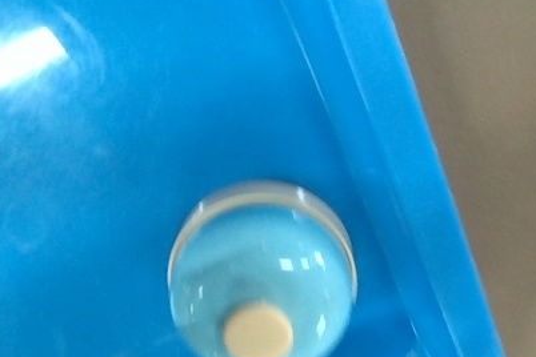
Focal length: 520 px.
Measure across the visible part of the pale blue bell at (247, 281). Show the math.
Physical size ≈ 6.0 cm
Edges: (167, 281), (358, 281)
Apparent size = 358 - 167 = 191 px
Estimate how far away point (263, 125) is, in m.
0.168
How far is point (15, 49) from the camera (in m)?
0.158
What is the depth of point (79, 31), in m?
0.156
